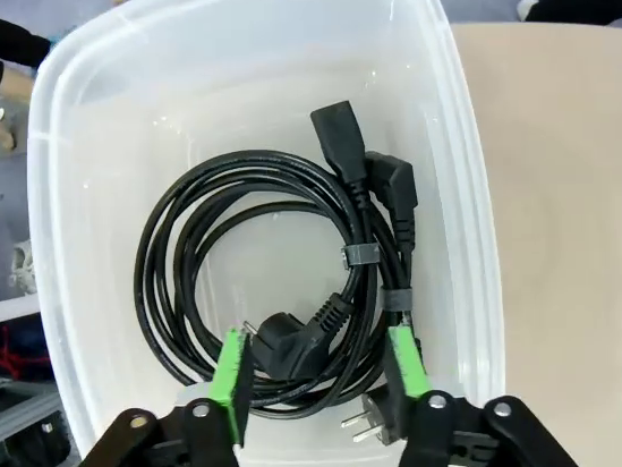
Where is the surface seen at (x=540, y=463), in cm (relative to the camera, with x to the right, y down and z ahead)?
(5.3, 5.3, 7.4)

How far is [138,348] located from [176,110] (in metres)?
0.164

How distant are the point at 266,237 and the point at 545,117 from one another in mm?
207

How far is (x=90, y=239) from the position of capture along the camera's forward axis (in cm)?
21.7

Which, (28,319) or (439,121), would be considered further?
(28,319)

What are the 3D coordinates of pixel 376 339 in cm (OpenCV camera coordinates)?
(3.8, 6.2, 23.2)

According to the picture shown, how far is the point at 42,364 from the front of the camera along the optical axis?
1.259m

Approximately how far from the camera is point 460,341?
168 mm

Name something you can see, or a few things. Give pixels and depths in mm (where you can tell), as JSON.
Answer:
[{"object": "cables", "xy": [265, 282]}, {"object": "bin", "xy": [457, 193], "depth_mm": 155}]

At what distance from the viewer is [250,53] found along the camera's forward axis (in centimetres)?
22.3

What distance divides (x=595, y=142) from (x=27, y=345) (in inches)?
67.27

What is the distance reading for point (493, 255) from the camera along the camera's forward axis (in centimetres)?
14.8

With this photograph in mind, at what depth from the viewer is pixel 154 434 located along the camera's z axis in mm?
92

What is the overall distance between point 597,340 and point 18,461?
71.98 inches

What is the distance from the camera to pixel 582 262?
0.784ft

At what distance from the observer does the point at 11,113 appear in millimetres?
1409

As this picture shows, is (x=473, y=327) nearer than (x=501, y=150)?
Yes

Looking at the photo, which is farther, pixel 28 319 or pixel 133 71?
pixel 28 319
